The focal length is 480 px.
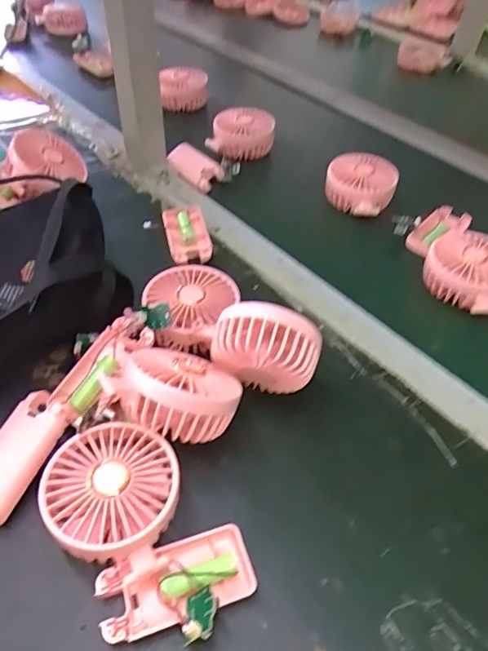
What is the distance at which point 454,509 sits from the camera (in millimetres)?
356

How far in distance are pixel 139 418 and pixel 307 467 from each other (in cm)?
13.4

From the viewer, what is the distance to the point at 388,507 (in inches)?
14.05

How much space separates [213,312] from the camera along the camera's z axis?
1.425 feet

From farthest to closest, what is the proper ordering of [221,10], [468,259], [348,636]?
[221,10], [468,259], [348,636]

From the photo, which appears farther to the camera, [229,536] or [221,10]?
[221,10]

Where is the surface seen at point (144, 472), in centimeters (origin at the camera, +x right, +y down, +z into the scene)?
(-6.6, 9.9, 32.2)

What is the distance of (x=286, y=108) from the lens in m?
0.77

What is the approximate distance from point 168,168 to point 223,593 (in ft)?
1.62

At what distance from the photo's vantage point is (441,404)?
415 millimetres

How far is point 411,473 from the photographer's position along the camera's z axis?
1.224ft

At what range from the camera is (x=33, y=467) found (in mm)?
340

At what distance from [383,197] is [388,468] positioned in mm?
332

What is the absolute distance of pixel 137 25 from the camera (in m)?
0.54

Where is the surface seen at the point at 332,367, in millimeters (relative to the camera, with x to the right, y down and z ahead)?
(81, 38, 438)

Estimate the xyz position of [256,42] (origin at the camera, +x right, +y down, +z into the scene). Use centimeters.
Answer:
(2.9, -65.4, 111.3)

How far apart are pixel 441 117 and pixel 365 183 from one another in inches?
19.29

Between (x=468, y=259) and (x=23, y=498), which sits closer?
(x=23, y=498)

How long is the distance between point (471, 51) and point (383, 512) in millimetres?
903

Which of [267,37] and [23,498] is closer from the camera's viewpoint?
[23,498]

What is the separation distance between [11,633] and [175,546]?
4.31 inches

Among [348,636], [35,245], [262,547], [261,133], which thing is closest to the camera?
[348,636]

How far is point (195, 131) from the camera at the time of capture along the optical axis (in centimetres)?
74.5
